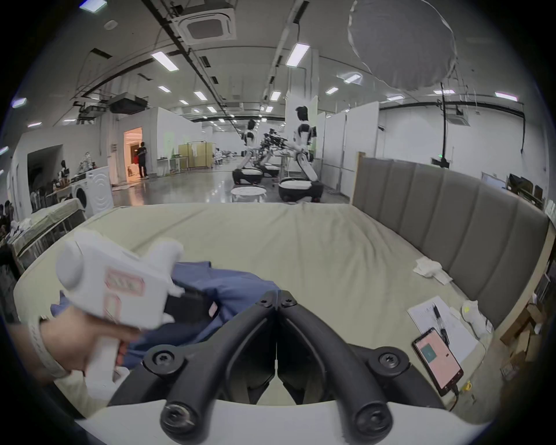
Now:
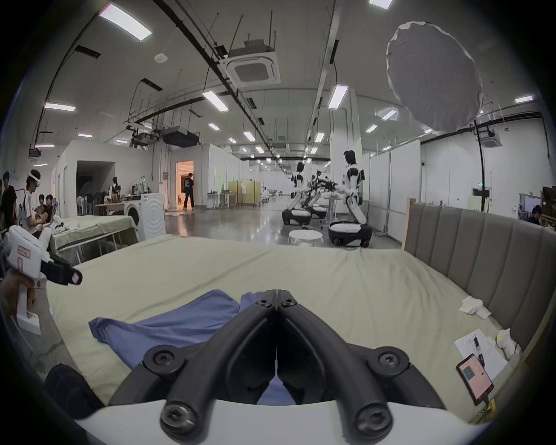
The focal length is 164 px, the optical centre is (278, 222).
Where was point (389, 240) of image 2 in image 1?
[340, 197]
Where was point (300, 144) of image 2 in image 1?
[255, 103]
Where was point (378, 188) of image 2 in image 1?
[331, 147]
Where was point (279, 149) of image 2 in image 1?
[233, 108]
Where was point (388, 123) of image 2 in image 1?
[350, 86]
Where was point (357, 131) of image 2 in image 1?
[315, 91]
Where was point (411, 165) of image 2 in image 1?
[367, 126]
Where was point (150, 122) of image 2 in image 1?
[97, 93]
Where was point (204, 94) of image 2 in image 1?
[154, 55]
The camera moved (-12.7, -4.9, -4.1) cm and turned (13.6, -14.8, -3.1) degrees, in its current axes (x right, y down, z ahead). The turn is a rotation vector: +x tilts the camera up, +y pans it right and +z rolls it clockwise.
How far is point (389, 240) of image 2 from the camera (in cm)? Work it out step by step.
Same point in image 1: (340, 197)
Lens distortion: too large to triangulate
Depth by eye: about 272.6 cm
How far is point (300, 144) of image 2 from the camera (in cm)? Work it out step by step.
Same point in image 1: (255, 103)
Lens distortion: too large to triangulate
Depth by eye: about 829.2 cm
